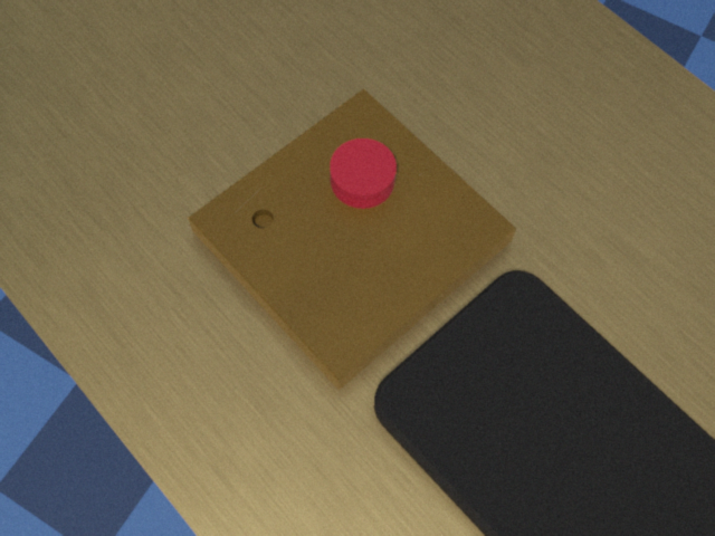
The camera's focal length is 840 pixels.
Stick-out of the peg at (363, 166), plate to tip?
0.4 inches.

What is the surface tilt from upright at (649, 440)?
90°.

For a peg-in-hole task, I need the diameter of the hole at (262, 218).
0.3 inches.

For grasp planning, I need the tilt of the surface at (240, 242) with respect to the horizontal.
0°.

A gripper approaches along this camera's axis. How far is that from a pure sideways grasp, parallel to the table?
65°.

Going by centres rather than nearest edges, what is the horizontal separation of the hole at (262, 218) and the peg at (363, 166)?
1.5 inches.

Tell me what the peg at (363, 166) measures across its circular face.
0.9 inches.

